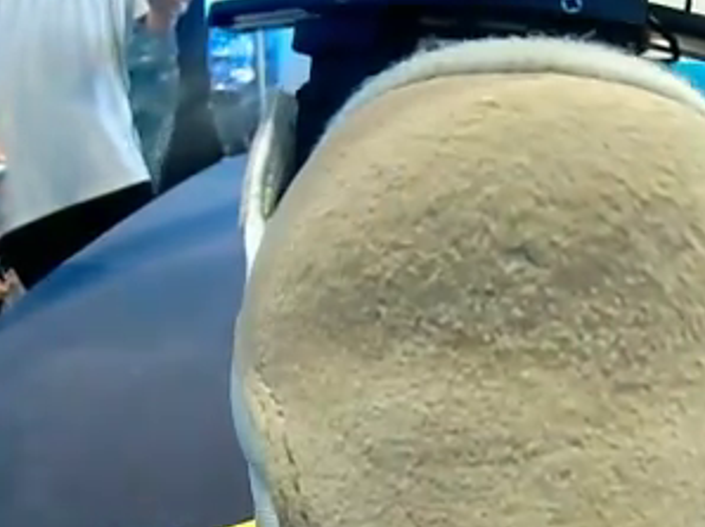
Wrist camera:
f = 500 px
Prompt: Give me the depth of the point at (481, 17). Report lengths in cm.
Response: 9 centimetres.

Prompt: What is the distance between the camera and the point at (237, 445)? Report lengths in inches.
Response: 7 inches.

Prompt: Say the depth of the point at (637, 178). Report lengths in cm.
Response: 5 centimetres.

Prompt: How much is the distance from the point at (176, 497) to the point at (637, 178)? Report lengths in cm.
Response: 17 centimetres.

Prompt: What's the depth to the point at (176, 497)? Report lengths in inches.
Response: 6 inches.

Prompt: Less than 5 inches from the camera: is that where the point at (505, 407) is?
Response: Yes.

